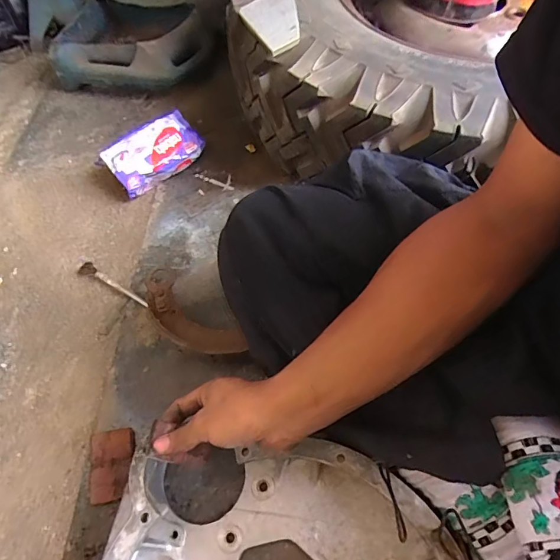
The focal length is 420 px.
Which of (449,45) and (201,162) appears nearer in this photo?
(449,45)

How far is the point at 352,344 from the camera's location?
34.0 centimetres

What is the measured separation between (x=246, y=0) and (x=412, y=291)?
0.490 meters

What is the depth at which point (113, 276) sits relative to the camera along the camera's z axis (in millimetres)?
626

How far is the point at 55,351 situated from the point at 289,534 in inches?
14.98

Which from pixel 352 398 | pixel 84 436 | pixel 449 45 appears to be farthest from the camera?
pixel 449 45

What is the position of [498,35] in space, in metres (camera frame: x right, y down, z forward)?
(0.312, -0.349, 0.598)

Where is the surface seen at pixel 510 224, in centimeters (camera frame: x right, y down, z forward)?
(17.5, -4.2, 31.8)

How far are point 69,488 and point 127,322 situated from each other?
212mm

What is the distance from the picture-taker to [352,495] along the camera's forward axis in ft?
1.495

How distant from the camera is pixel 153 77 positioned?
786 millimetres

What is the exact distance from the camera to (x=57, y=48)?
2.509 ft

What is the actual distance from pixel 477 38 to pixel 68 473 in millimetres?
791

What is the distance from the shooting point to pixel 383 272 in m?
0.362

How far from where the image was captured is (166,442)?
0.389 metres

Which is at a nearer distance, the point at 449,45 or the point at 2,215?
the point at 449,45

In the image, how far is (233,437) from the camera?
0.353 m

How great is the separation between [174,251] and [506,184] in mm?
470

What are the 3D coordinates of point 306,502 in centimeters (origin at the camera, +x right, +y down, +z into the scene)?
(2.9, 24.2, 45.5)

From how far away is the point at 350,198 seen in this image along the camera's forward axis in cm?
42.5

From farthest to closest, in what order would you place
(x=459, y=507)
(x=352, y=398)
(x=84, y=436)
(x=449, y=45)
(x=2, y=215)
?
(x=2, y=215), (x=449, y=45), (x=84, y=436), (x=459, y=507), (x=352, y=398)

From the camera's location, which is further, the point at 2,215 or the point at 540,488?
the point at 2,215

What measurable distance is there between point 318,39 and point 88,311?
48.7 centimetres
